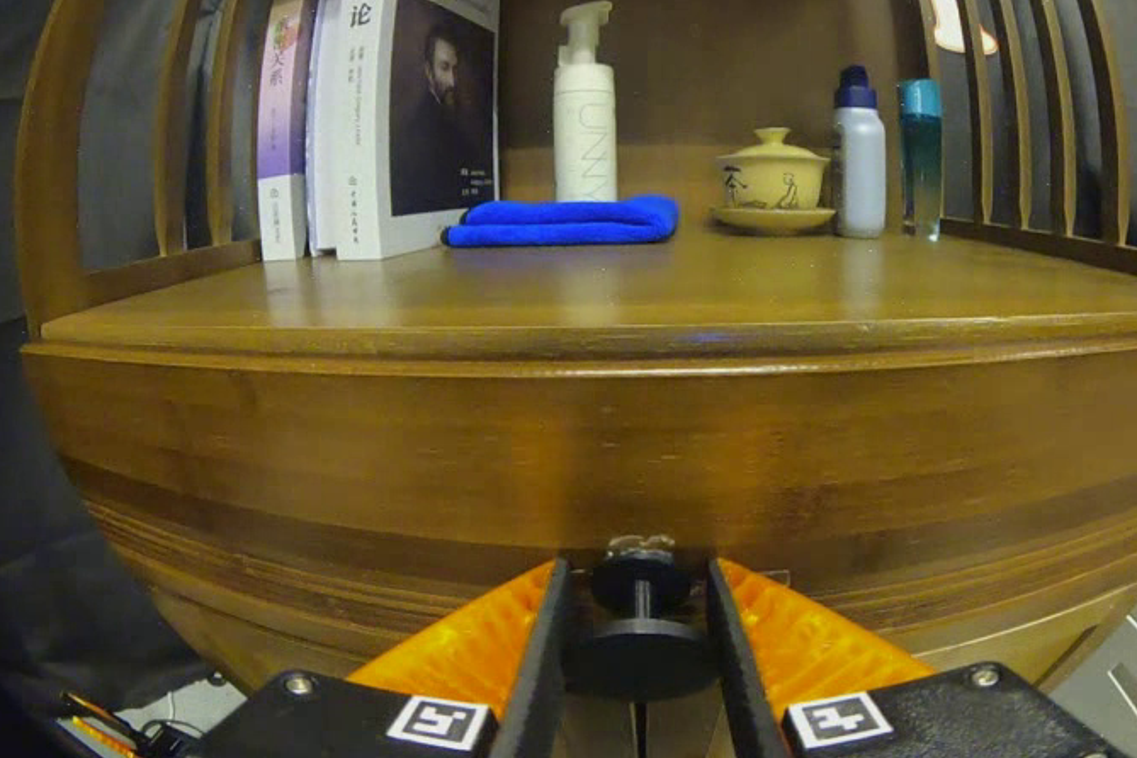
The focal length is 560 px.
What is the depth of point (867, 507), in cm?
13.0
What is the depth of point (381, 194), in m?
0.290
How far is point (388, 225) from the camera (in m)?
0.299
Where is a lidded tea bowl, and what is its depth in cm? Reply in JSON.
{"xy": [774, 177], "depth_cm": 34.8}
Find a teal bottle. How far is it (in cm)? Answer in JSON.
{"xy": [920, 148], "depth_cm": 37.1}
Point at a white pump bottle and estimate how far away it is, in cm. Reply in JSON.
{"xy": [585, 106], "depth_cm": 35.7}
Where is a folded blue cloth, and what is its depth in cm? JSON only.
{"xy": [563, 221], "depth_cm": 33.5}
